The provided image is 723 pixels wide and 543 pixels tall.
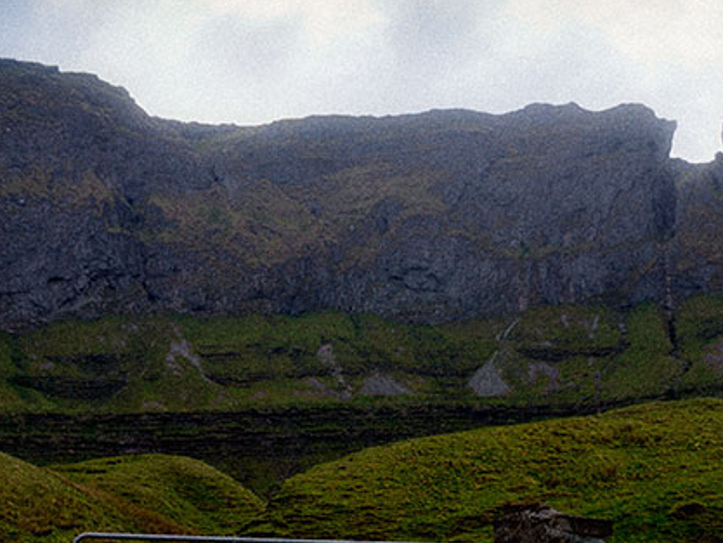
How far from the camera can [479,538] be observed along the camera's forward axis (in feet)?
117

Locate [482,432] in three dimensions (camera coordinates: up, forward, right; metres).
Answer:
(-10.85, 55.77, 8.11)

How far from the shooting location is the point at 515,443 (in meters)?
50.8

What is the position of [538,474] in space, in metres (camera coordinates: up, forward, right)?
(-10.79, 43.88, 9.37)

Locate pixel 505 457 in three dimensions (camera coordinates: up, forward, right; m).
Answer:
(-10.98, 48.92, 8.47)

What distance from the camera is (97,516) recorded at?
2323 inches

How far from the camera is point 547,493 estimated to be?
39.7m

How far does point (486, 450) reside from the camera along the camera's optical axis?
167ft

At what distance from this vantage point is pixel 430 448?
182 feet

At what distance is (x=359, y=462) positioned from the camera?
56758mm

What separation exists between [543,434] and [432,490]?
8615 mm

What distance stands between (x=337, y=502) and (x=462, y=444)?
32.1ft

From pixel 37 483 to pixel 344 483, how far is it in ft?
68.6

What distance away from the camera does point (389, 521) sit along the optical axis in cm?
4268

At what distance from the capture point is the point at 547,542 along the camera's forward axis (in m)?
11.5

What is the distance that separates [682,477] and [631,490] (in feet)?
7.41
